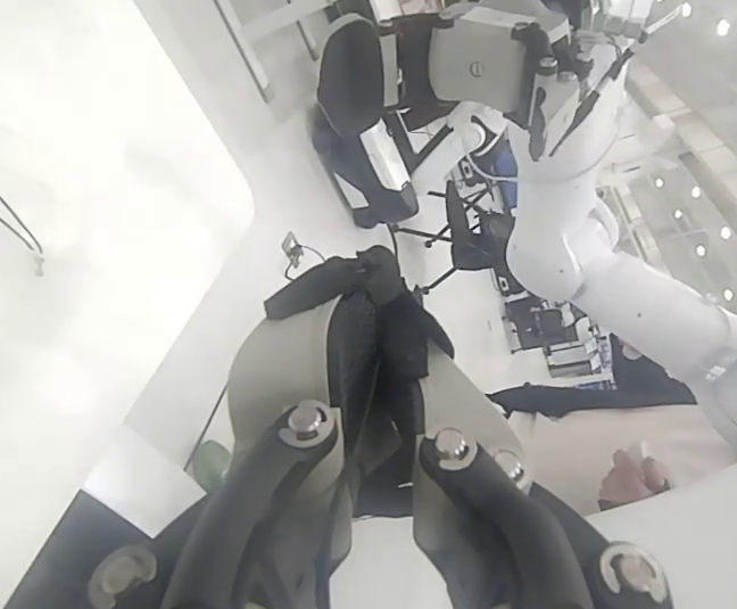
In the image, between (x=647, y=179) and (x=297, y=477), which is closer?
(x=297, y=477)

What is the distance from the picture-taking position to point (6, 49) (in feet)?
1.473

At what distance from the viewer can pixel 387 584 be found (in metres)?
0.449

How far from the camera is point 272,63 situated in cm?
232.3

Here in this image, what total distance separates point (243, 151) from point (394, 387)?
6.577 ft

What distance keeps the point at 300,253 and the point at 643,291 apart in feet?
5.707

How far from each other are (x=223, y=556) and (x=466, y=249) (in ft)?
11.412

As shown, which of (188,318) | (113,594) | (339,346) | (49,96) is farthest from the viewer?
(188,318)

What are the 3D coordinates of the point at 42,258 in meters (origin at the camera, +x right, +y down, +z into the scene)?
(-0.269, -0.037, 0.435)

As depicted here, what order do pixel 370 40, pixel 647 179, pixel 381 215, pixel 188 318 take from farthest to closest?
pixel 647 179
pixel 381 215
pixel 188 318
pixel 370 40

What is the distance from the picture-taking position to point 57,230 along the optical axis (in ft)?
1.488

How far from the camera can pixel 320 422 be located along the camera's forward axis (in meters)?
0.092

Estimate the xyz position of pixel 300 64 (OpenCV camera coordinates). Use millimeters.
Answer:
(-328, -1196, 2579)

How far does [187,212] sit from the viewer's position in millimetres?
603

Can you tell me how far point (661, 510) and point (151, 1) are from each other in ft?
6.420

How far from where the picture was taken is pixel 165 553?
0.078 metres

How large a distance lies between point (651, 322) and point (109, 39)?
2.146 ft

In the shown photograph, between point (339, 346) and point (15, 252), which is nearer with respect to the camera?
point (339, 346)

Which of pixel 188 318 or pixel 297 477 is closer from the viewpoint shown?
pixel 297 477

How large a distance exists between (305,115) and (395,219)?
671 millimetres

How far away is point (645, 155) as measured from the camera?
6.112m

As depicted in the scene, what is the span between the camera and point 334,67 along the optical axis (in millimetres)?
269

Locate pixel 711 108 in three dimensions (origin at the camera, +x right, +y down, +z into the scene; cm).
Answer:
(408.3, -230.9, 587.1)
